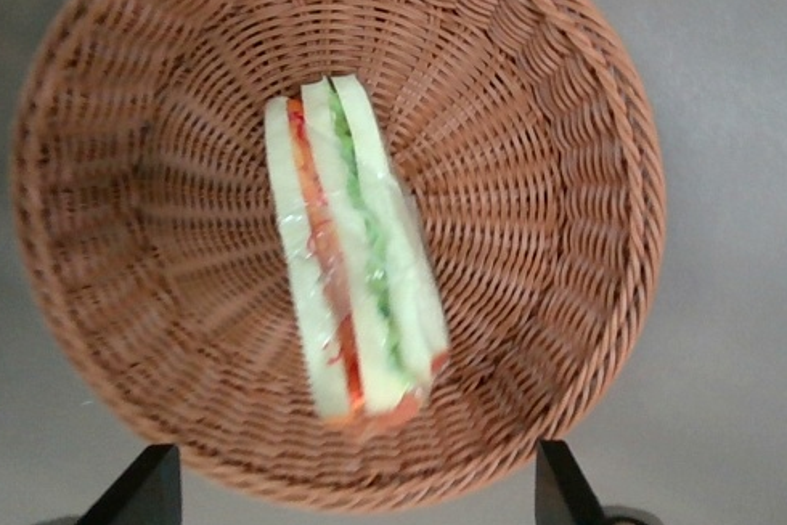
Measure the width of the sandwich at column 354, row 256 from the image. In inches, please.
I'd put it at 2.1 in.
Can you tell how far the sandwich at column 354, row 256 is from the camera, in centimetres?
Maybe 23.7 cm.
